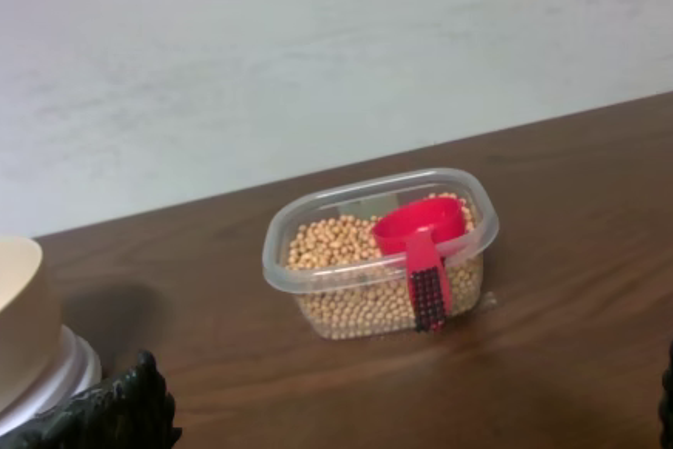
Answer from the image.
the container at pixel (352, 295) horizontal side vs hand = left
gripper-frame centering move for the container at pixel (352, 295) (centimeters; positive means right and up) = -3.5, -10.6
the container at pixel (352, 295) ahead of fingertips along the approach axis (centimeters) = 20.2
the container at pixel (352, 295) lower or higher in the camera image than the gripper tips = higher
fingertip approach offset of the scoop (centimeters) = 21.5
